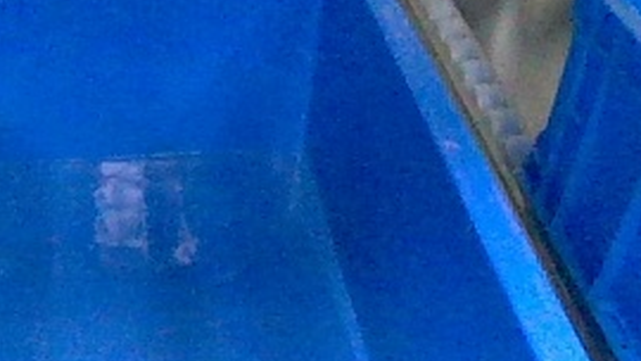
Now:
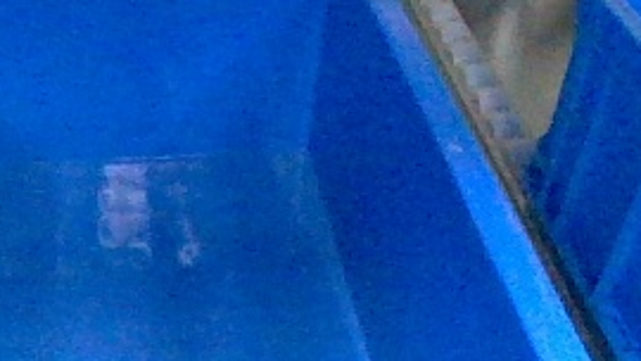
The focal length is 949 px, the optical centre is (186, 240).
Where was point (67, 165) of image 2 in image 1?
[64, 162]
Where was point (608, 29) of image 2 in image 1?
[606, 26]
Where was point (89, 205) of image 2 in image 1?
[85, 203]
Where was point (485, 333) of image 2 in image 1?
[482, 331]
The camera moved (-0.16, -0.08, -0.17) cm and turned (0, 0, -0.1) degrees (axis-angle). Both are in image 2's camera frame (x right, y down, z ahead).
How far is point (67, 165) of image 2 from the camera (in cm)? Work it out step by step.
Same point in image 1: (64, 162)
Lens distortion: small
With the camera's turn undone = (64, 162) rotated by (0, 0, 0.1) degrees = (64, 162)
Parallax in x = 64 - 67 = -3 px, too small to triangulate
Depth ~ 72.5 cm
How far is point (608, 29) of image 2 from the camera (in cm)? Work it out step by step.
Same point in image 1: (606, 26)
Lens distortion: small
With the camera's turn undone = (606, 26) rotated by (0, 0, 0.1) degrees = (606, 27)
Parallax in x = 606 - 608 = -2 px, too small to triangulate
Depth ~ 55.2 cm
